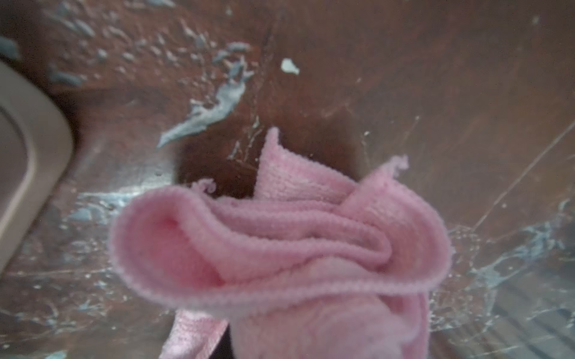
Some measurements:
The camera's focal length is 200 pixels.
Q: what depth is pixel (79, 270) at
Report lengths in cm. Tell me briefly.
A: The camera is 8.6 cm from pixel (79, 270).
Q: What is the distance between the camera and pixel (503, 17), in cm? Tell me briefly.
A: Close to 6.2 cm.
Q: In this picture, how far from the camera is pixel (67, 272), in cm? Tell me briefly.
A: That's 8.5 cm.
